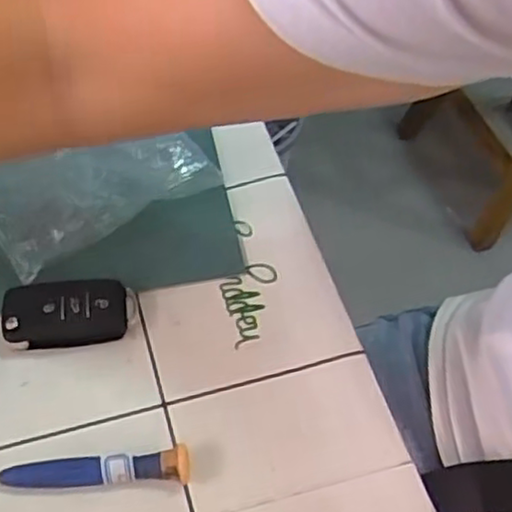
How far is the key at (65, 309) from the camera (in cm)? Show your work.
Opposite edges: (0, 319), (128, 309)
Real size ≈ 6.7 cm
Apparent size = √((128 - 0)² + (319 - 309)²) = 128 px
Focal length ≈ 690 px
Depth = focal length × real size / apparent size = 690 × 6.7 / 128 = 36.1 cm
